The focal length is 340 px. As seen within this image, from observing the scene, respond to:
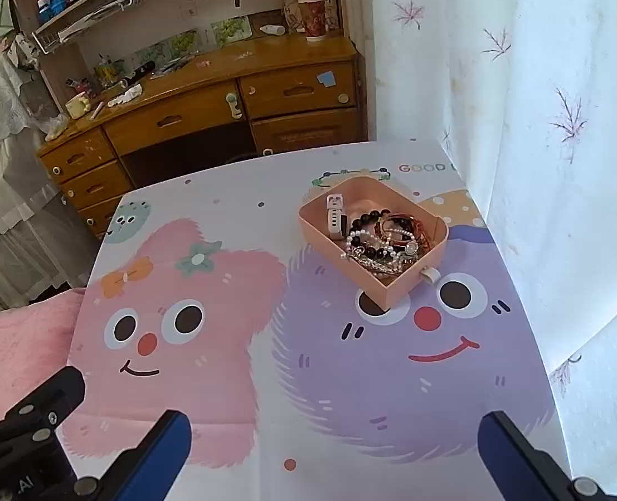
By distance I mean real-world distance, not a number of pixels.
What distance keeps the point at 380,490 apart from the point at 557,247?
30.5 centimetres

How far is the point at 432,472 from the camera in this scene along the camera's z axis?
26.5cm

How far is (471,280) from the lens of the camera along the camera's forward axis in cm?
40.3

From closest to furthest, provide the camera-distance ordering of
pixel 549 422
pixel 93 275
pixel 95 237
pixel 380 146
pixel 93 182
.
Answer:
pixel 549 422 < pixel 93 275 < pixel 380 146 < pixel 93 182 < pixel 95 237

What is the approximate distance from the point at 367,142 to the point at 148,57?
1245 millimetres

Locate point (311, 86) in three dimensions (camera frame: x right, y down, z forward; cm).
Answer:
(0.2, -49.4, 93.9)

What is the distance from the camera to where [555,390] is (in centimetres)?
28.0

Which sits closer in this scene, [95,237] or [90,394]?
[90,394]

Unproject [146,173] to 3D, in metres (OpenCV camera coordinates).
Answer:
(-0.631, -0.324, 1.217)

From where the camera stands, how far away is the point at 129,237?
0.577 metres

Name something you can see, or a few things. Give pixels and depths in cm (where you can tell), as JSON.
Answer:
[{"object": "pearl strand", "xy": [353, 239]}, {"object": "small white tag", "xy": [428, 276], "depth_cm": 38.3}, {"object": "tray", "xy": [392, 292], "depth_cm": 37.6}, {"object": "white watch", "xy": [335, 214], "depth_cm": 44.2}]

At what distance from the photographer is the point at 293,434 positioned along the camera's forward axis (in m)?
0.317

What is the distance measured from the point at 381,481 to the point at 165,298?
376mm

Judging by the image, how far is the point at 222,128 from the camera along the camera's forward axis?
1.123 meters

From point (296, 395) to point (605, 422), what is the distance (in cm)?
32.3

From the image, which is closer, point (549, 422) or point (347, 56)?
point (549, 422)

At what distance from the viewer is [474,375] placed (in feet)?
1.061

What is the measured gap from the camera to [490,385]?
31.2 centimetres
